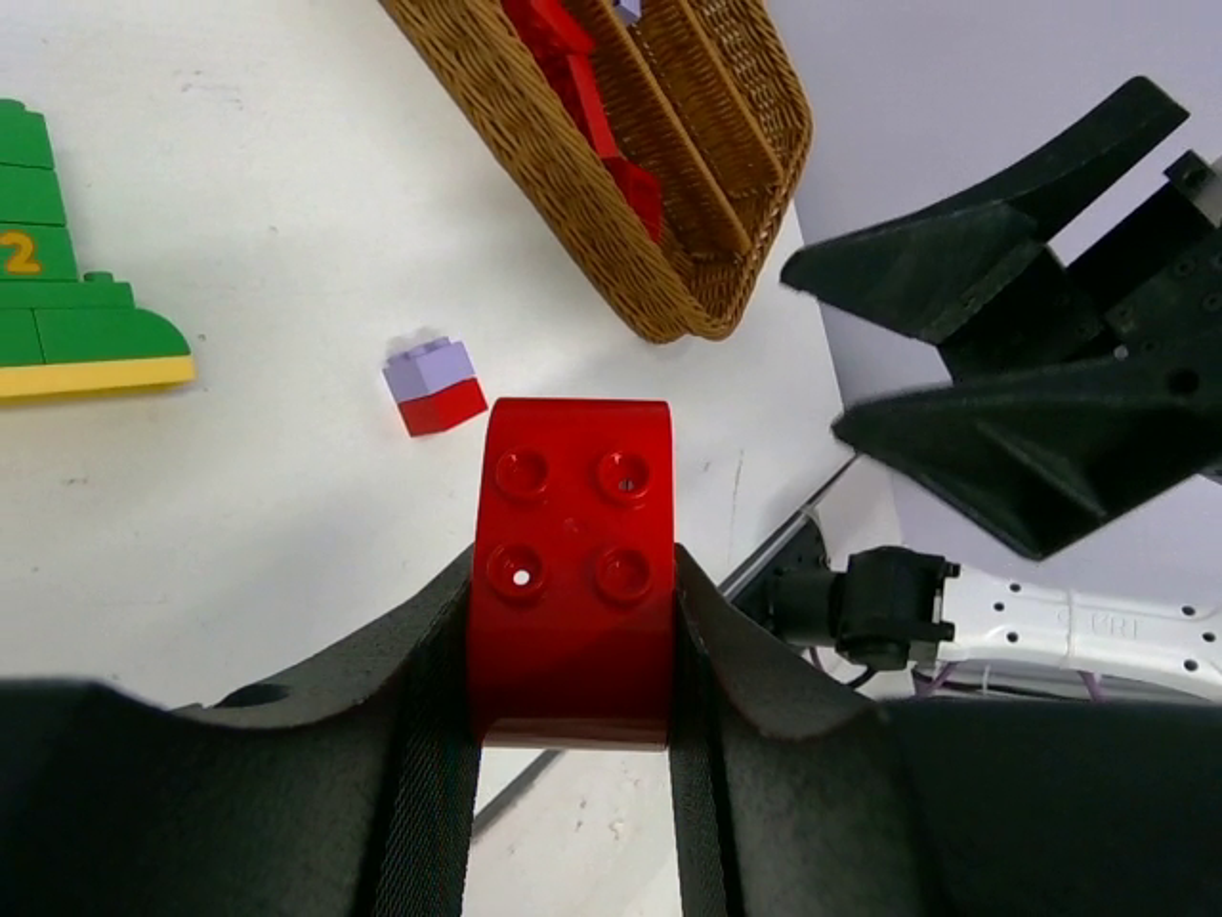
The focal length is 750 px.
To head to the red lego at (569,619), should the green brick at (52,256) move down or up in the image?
down

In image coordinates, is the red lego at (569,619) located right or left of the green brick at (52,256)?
right

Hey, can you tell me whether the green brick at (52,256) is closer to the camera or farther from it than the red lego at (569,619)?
farther

